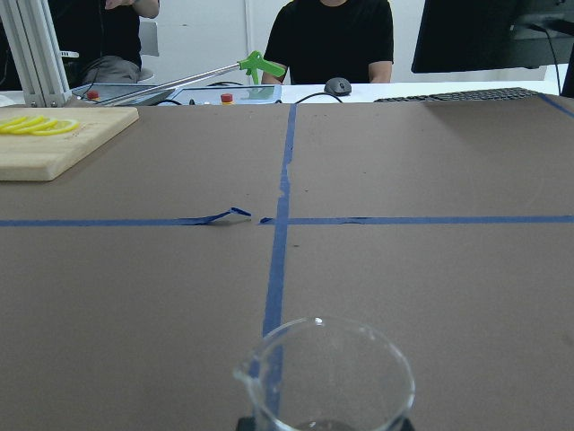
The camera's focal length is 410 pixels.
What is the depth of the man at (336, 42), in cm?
157.1
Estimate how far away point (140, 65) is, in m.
1.620
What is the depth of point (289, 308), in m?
0.246
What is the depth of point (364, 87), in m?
1.274
